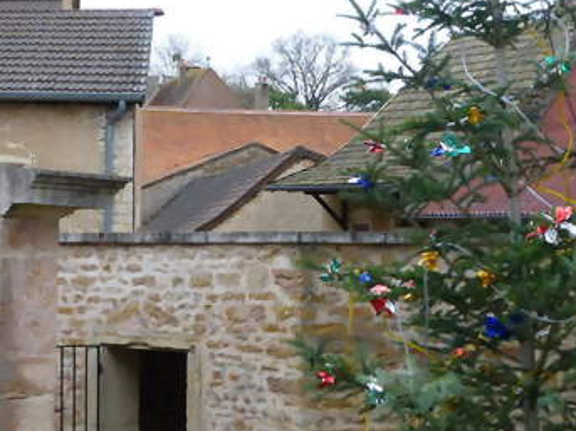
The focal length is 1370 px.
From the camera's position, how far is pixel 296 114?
34224 millimetres

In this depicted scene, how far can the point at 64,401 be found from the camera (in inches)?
497

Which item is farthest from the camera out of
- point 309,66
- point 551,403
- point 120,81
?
point 309,66

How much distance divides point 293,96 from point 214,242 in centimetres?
4209

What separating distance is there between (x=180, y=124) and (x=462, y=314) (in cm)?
2589

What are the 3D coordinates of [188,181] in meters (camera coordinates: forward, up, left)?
(28.21, 0.69, 2.05)

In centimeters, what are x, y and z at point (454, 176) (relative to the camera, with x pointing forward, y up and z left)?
(753, 21, -91)

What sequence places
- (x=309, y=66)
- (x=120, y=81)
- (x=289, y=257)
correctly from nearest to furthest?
(x=289, y=257), (x=120, y=81), (x=309, y=66)

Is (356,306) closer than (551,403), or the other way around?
(551,403)

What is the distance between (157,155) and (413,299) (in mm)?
25176

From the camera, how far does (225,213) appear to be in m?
21.7

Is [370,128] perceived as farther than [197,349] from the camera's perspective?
No

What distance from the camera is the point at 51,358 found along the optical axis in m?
7.90

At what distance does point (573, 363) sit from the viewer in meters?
7.47

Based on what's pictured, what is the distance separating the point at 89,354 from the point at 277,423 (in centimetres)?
242

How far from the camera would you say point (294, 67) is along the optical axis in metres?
55.6

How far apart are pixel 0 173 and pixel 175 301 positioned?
414cm

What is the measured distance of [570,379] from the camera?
294 inches

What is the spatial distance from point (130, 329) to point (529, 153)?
5087 millimetres

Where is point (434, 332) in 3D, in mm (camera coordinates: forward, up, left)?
(7746, -662, -821)

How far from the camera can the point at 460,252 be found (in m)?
7.71

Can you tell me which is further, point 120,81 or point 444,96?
point 120,81

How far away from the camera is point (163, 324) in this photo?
11.7 meters
